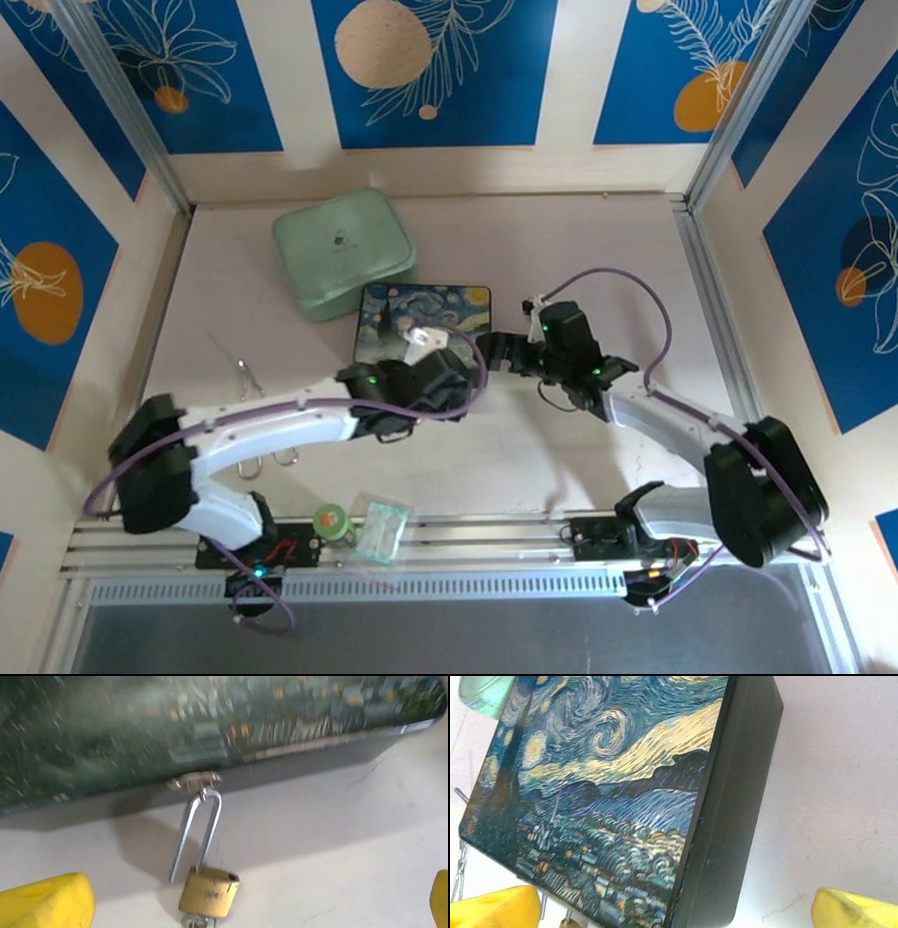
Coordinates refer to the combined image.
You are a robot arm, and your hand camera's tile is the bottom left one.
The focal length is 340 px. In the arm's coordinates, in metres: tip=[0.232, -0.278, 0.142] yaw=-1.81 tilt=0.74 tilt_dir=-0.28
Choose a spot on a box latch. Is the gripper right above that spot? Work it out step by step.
Box latch: pixel (195, 782)
Spot straight below the gripper: (255, 869)
Error right in the picture ≈ -0.027 m
Error up in the picture ≈ 0.039 m
Picture right, in the arm's axes = (cos(yaw), sin(yaw)) = (cos(-1.81), sin(-1.81)) = (-0.237, -0.972)
Picture up, in the arm's axes = (-sin(yaw), cos(yaw)) = (0.972, -0.237)
Move = error right × picture right + error up × picture up = -0.027 × (-0.237, -0.972) + 0.039 × (0.972, -0.237) = (0.044, 0.017) m
New position = tip + move = (0.232, -0.278) + (0.044, 0.017) = (0.276, -0.261) m
Distance to move = √(0.044² + 0.017²) = 0.047 m
Lined up (within 0.02 m)? 0.047 ≥ 0.02, so no
